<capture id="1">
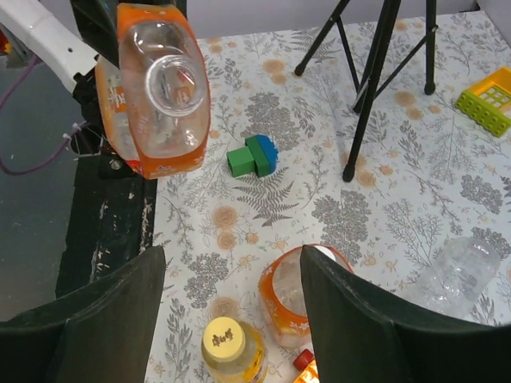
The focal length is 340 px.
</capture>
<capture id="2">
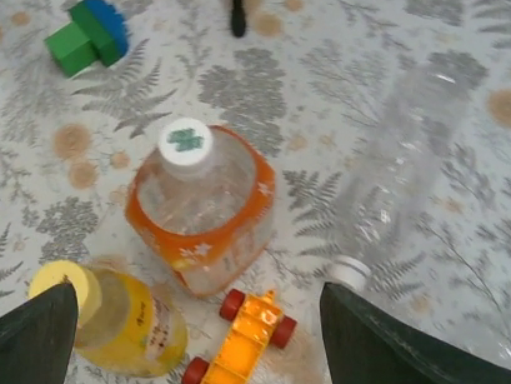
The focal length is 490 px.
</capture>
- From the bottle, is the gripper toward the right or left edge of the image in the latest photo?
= right
